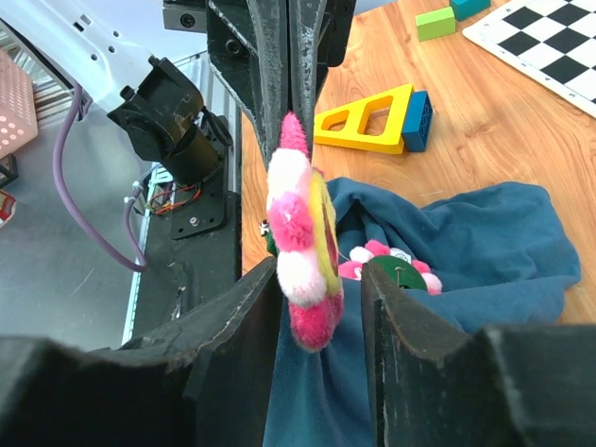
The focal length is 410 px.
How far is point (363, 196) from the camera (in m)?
0.309
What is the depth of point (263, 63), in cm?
12.0
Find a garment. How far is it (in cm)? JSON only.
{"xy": [489, 239], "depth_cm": 33.5}
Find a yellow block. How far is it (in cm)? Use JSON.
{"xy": [350, 115], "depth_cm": 48.1}
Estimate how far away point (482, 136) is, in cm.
43.8
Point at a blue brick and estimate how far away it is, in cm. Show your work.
Location: (419, 109)
Opposite edges: (412, 151), (423, 90)
Size in the image = √((423 − 412)² + (151 − 90)²) = 62 px
True size ≈ 7.1 cm
Distance = focal length × true size ÷ size in the image = 410 × 7.1 ÷ 62 = 47.0 cm
